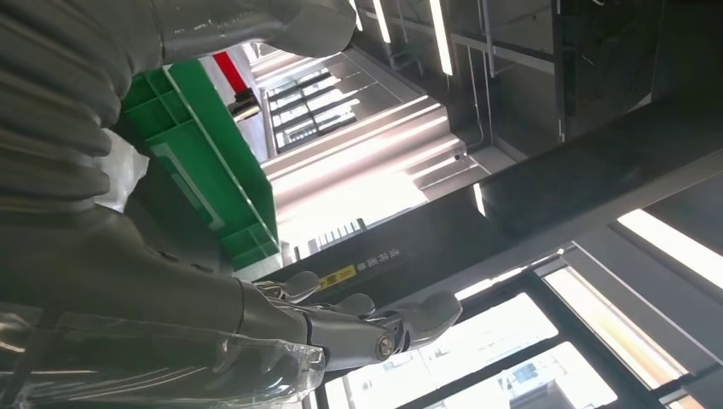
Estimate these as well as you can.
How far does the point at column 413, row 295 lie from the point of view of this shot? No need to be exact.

413 mm

